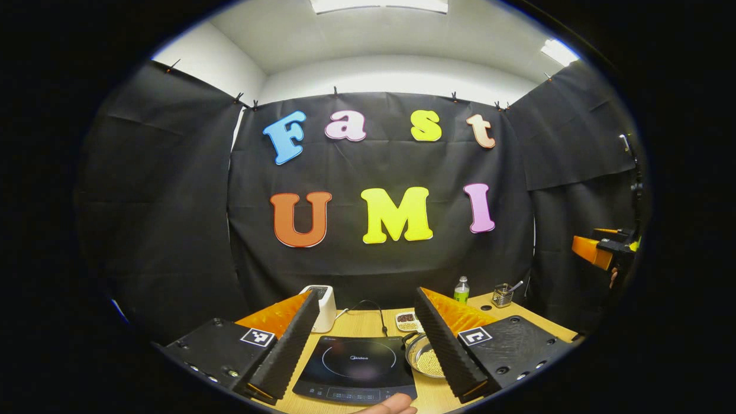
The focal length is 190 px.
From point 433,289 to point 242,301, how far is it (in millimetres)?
1015

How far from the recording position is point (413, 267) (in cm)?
84.5

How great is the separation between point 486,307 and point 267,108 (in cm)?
177.7

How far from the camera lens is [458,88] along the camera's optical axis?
1079mm

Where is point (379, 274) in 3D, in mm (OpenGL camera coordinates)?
(54, -365, -844)

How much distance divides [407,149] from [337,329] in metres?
1.01

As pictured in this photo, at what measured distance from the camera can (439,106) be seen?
1014mm

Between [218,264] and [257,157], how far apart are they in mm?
710

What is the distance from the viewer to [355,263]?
86.3 centimetres

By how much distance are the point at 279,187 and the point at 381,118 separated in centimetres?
72.1

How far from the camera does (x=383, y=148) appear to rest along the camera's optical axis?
0.96m

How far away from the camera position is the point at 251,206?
2.889ft

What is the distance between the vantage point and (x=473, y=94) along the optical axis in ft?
3.52

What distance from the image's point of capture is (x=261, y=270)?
2.698 feet

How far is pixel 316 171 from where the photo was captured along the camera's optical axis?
939 millimetres

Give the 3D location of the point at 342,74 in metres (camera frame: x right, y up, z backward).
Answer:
(-0.204, 1.167, -1.118)

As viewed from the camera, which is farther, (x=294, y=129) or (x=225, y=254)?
(x=294, y=129)

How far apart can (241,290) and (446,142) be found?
1497 mm

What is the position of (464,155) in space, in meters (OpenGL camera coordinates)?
(0.541, 0.329, -0.927)

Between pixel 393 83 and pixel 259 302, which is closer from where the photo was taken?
pixel 259 302

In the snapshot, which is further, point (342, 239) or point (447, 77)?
point (447, 77)
